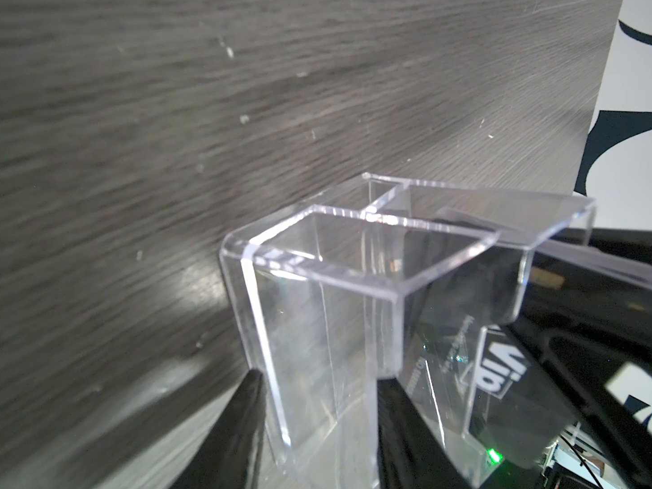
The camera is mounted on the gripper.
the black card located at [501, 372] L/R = Right.
